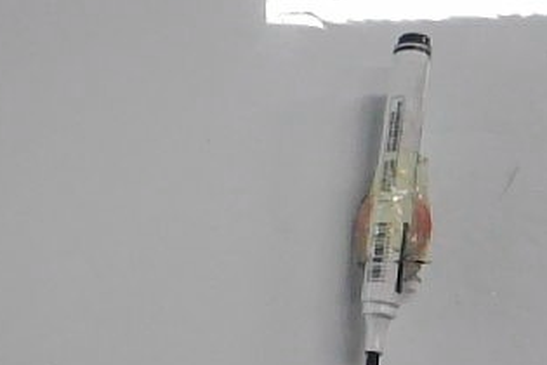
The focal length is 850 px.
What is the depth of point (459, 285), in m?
0.350
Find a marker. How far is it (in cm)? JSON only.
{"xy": [398, 223], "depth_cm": 33.4}
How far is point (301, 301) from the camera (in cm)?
34.7
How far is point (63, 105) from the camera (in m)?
0.367
